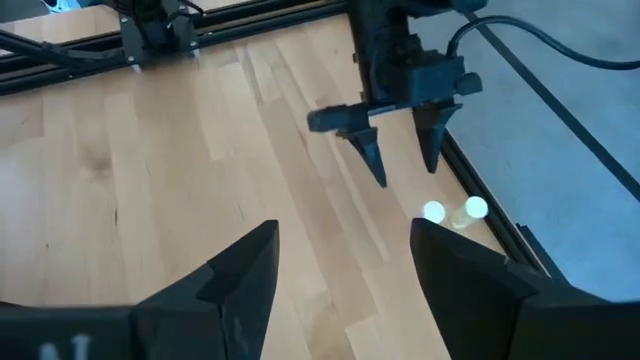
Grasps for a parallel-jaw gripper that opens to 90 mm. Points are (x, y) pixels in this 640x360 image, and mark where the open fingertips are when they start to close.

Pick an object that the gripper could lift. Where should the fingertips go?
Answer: [[452, 202], [480, 230]]

